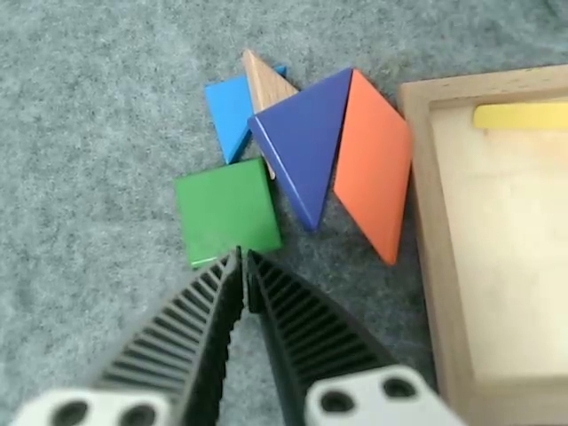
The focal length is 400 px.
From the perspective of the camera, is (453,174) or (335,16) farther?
(335,16)

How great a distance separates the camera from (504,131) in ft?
0.497

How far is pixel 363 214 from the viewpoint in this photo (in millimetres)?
141

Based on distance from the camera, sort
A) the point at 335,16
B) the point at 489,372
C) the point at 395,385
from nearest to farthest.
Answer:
1. the point at 395,385
2. the point at 489,372
3. the point at 335,16

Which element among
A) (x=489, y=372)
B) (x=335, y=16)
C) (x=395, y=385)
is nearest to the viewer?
(x=395, y=385)

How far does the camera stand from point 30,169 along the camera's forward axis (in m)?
0.170

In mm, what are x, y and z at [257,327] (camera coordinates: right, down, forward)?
(-9, 41, 147)

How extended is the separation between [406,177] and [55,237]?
0.458 feet

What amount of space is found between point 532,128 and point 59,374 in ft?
0.652

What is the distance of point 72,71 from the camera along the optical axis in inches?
7.02

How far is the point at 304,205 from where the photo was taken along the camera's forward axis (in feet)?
0.457

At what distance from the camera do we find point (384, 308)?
14.4 cm

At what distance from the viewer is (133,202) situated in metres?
0.162

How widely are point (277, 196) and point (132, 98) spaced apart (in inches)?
3.02

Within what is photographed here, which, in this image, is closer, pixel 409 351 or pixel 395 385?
pixel 395 385

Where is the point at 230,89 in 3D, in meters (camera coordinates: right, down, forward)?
(-0.021, -0.050, 0.159)

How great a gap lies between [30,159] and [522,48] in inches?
8.13

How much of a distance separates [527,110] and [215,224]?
0.391 ft

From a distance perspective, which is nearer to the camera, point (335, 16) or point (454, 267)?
point (454, 267)

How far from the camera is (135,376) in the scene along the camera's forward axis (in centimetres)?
8.0

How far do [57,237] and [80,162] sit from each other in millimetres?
32

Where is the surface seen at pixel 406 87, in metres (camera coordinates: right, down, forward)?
(0.046, -0.048, 0.150)

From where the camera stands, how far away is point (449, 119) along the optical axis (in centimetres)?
15.5
